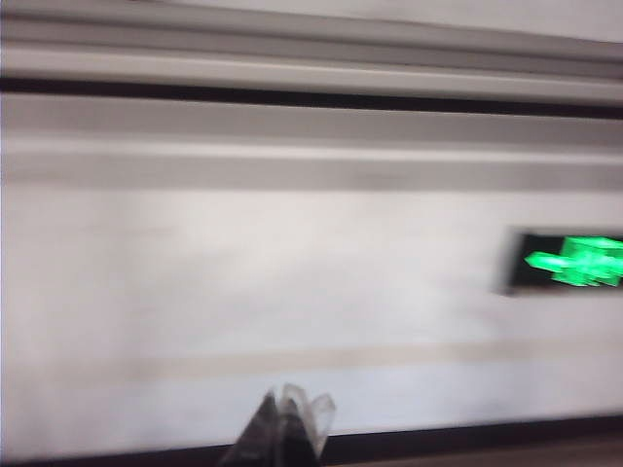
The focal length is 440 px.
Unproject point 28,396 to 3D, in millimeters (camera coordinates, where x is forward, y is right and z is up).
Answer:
(496, -326, -181)

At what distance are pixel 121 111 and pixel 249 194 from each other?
14.2 centimetres

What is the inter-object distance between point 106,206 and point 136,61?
15.9cm

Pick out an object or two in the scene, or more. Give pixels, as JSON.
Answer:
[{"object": "lit green exit sign", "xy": [570, 263]}]

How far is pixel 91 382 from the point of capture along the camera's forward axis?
1.654 ft

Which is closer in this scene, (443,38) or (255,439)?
(255,439)

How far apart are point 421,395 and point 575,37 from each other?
0.467 metres

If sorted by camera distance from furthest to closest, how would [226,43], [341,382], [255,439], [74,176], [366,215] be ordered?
[341,382] > [366,215] > [74,176] > [226,43] > [255,439]

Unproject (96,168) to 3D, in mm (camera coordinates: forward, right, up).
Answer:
(429, -215, 64)

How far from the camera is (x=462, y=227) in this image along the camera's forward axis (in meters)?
0.528

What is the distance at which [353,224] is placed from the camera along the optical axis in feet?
1.636

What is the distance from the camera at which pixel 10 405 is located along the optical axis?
49.5 cm

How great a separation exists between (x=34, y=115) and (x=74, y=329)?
22.6 cm

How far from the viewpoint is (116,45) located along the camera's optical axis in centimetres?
34.6

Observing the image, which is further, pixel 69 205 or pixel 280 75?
pixel 69 205

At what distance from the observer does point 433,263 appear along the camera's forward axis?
539 millimetres

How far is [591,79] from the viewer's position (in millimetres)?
411

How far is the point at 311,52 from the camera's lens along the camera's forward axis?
0.378 m
